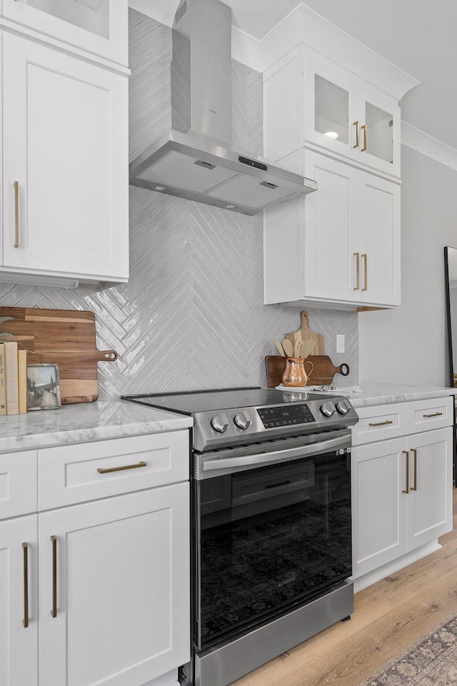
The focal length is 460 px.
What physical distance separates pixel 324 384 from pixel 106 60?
2.02 m

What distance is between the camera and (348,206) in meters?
2.59

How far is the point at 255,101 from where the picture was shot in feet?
8.62

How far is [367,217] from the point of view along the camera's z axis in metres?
2.69

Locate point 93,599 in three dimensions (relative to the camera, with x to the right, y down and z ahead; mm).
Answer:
(-393, 748, 1334)

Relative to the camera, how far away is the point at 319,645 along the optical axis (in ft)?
5.93

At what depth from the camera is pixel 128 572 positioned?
1.40 m

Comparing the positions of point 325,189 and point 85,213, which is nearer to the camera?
point 85,213

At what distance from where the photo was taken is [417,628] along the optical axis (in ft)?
6.31

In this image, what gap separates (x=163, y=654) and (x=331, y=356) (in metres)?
1.98

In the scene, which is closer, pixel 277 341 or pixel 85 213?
pixel 85 213

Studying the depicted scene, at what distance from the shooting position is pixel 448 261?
3.90m

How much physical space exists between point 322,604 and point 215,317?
1.40m

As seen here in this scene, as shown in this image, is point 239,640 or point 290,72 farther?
point 290,72

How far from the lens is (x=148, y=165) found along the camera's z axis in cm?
197

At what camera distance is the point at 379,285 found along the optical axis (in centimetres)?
278

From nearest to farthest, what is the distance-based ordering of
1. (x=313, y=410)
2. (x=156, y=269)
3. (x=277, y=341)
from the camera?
1. (x=313, y=410)
2. (x=156, y=269)
3. (x=277, y=341)

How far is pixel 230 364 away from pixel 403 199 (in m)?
2.12

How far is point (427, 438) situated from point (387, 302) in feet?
2.76

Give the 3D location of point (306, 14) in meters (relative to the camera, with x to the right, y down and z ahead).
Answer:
(0.38, -1.62, 2.29)

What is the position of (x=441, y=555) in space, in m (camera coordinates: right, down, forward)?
(1.22, 1.21, 2.61)

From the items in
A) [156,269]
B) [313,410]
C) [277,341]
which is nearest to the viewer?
[313,410]

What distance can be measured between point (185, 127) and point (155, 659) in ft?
7.03
